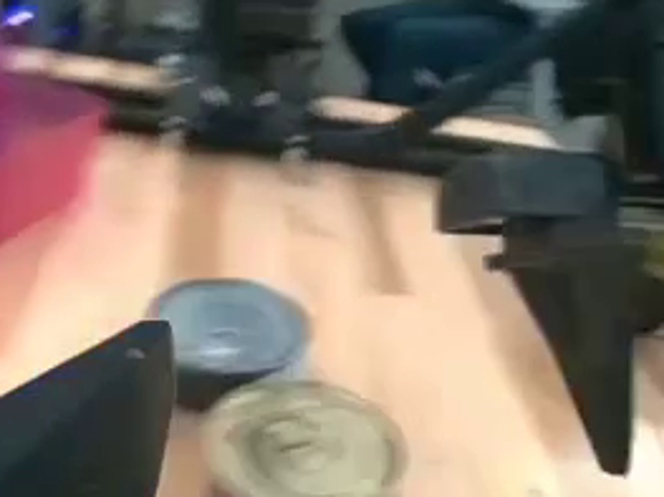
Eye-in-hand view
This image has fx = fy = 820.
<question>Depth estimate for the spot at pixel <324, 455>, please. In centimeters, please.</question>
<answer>35.7</answer>
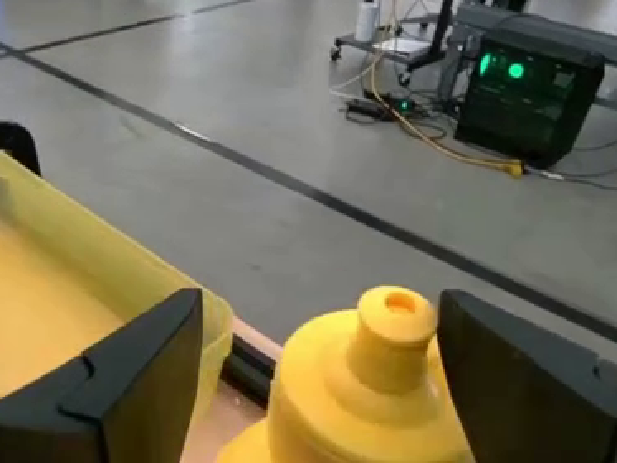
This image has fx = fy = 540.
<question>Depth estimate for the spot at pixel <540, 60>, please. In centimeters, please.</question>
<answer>232.0</answer>
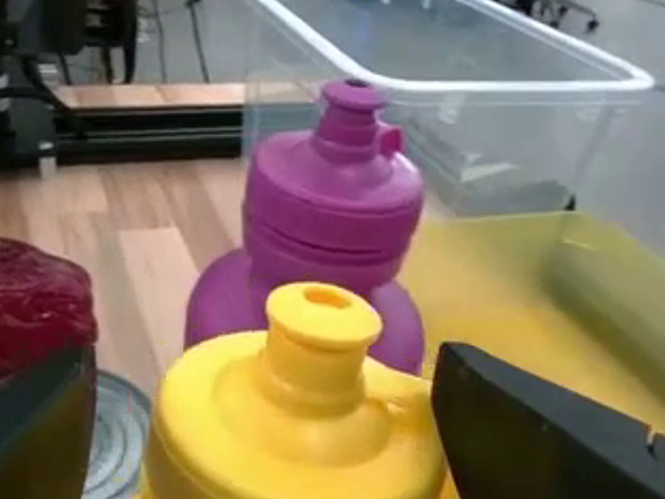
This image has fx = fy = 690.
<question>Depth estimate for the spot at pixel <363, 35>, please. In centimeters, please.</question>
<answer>59.4</answer>
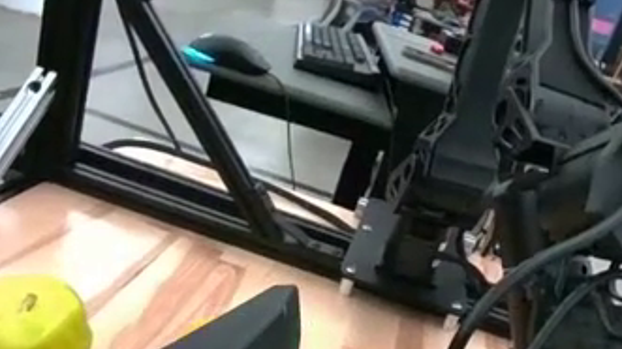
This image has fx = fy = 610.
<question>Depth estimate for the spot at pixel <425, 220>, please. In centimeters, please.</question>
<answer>57.2</answer>
